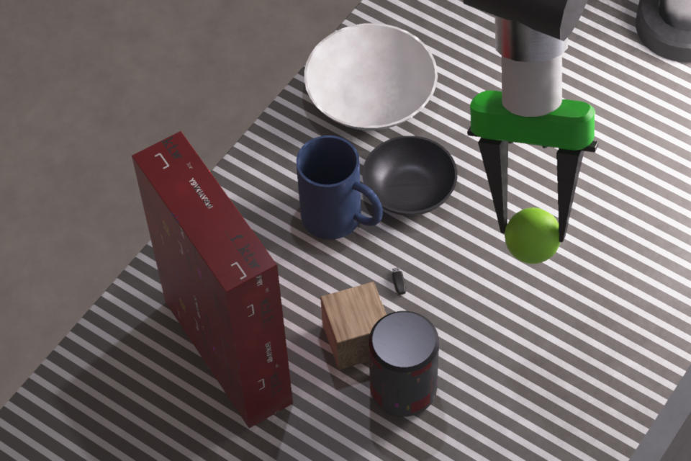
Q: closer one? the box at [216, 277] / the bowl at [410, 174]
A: the box
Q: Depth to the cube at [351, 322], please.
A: 178 centimetres
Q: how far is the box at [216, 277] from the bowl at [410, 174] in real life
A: 47 centimetres
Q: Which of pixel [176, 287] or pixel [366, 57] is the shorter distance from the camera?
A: pixel [176, 287]
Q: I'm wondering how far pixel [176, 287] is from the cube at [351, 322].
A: 19 centimetres
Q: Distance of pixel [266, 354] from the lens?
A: 168 centimetres
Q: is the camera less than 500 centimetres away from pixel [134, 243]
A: yes
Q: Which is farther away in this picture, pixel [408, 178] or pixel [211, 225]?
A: pixel [408, 178]
